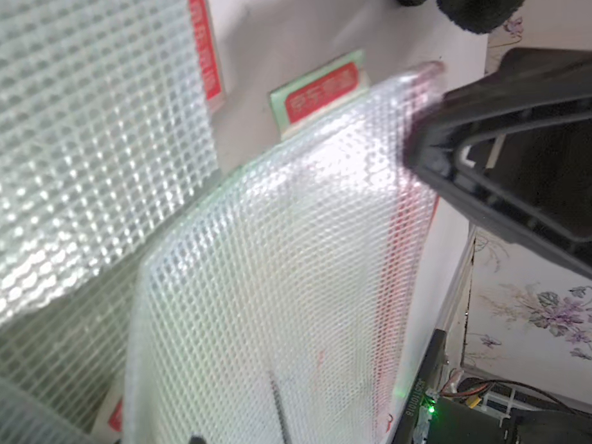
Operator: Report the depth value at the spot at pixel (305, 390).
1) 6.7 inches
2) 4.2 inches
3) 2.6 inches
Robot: 1
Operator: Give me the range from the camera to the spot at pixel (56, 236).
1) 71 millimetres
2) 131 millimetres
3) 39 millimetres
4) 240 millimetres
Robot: 1
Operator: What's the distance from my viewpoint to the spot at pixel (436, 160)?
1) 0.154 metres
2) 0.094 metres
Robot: 1
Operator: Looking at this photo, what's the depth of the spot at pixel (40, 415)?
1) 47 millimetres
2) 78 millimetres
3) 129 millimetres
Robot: 2
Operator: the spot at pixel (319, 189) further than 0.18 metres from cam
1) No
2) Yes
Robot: 1
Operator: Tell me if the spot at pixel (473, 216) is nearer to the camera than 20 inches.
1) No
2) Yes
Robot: 2
